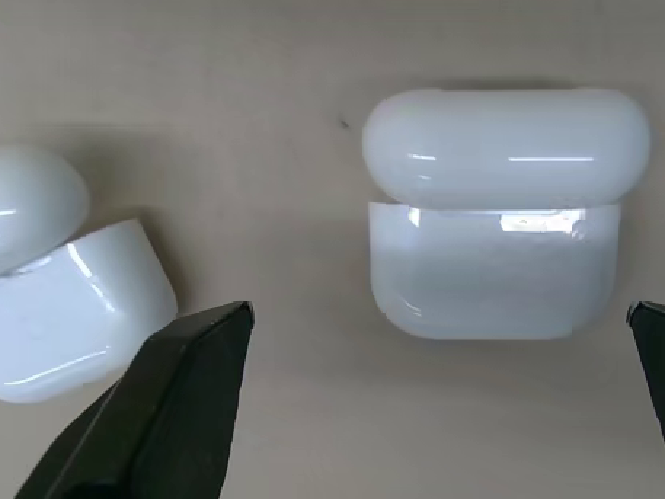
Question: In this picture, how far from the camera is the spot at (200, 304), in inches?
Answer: ~5.0 in

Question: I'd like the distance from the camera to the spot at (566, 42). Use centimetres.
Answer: ~10.7 cm

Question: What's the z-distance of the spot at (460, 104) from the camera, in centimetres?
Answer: ~9.9 cm

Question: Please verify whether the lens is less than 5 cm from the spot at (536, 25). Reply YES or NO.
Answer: NO

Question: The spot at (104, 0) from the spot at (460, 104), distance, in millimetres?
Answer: ~73 mm

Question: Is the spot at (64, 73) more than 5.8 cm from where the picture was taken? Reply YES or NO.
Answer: YES

